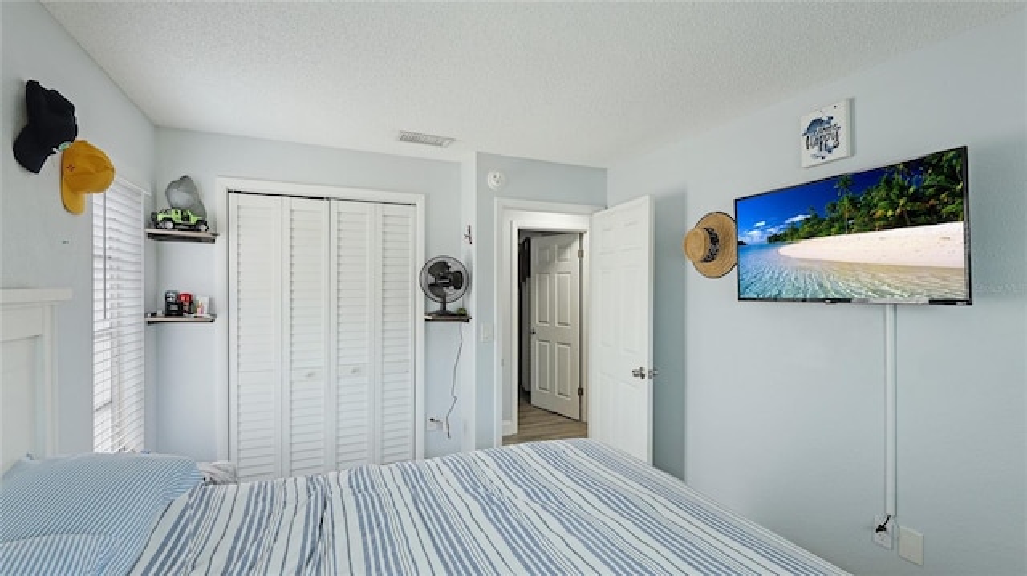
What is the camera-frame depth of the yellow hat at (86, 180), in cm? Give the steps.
Edges: (81, 139), (81, 215)
True span parallel to the image plane: about 27.1 cm
Span in pixels = 215 - 139 = 76 px
Focal length: about 470 px
Depth = focal length * true span / span in pixels = 470 * 27.1 / 76 = 167.6 cm
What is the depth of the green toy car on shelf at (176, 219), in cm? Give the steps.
Edges: (150, 218), (207, 220)
True span parallel to the image plane: about 31.5 cm
Span in pixels = sqrt((207 - 150)^2 + (220 - 218)^2) = 57 px
Depth = focal length * true span / span in pixels = 470 * 31.5 / 57 = 259.7 cm
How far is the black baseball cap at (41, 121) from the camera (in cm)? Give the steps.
Edges: (37, 81), (37, 174)
True span parallel to the image plane: about 28.8 cm
Span in pixels = 174 - 81 = 93 px
Depth = focal length * true span / span in pixels = 470 * 28.8 / 93 = 145.5 cm
